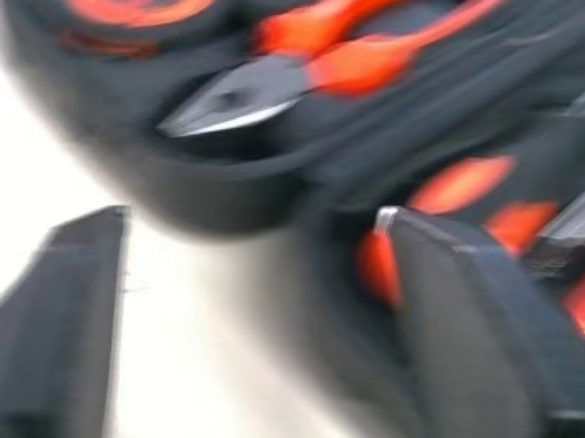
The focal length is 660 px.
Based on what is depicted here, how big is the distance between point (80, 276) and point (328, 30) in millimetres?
158

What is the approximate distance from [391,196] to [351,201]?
1.2 centimetres

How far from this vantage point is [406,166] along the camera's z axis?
17.7cm

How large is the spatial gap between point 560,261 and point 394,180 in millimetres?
44

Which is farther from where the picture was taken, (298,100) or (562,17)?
(562,17)

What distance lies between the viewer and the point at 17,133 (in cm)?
20.5

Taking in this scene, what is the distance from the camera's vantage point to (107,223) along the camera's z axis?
0.295ft

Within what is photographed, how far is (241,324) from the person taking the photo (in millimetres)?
166

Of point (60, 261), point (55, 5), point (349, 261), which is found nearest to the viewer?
point (60, 261)

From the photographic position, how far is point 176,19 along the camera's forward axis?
20.9 centimetres

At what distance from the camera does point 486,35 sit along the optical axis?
21.9 centimetres

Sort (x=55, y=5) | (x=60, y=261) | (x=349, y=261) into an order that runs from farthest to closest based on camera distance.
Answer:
(x=55, y=5) → (x=349, y=261) → (x=60, y=261)

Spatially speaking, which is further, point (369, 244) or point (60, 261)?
point (369, 244)

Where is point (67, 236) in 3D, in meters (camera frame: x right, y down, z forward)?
(-0.030, 0.002, 0.084)

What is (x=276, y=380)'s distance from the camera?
156 mm

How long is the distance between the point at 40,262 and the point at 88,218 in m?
0.016

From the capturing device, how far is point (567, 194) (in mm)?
184

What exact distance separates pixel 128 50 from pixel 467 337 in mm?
154

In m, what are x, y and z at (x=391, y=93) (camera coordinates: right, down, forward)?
(0.027, -0.036, 0.190)

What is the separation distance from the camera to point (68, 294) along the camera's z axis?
7.2 centimetres

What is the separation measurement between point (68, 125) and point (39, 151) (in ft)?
0.042

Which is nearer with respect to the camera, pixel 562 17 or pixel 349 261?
pixel 349 261

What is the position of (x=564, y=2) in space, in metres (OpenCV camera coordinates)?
(0.095, -0.077, 0.241)
